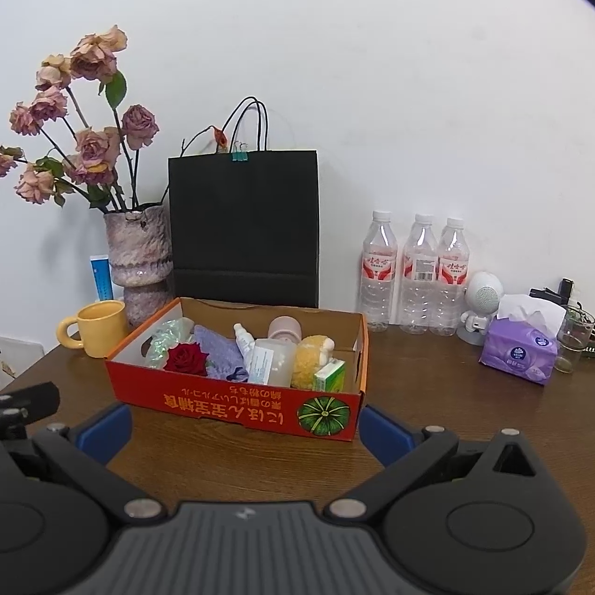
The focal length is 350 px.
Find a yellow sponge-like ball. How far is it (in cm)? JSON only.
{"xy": [310, 356], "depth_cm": 46.1}
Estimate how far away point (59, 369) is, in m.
0.56
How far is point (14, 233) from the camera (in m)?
0.85
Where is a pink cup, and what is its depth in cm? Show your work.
Location: (285, 328)
Edge pixels: (269, 325), (301, 330)
Apparent span = √((301 − 269)² + (330 − 325)²) = 32 px
Real span ≈ 5.3 cm
Depth = focal length × real span ÷ apparent span = 350 × 5.3 ÷ 32 = 58.0 cm
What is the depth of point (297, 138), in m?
0.58
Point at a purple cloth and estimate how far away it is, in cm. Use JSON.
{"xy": [219, 351], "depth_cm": 51.8}
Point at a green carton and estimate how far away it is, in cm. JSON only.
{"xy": [330, 377], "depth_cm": 39.9}
